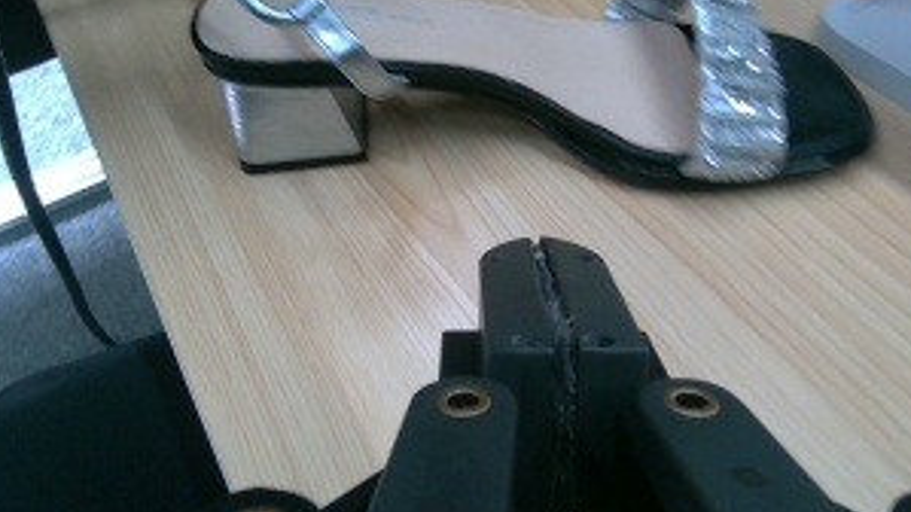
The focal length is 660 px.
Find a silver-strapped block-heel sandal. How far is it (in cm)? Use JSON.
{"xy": [747, 108], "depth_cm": 22.0}
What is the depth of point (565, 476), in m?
0.079
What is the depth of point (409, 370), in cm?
20.2
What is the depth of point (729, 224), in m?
0.232
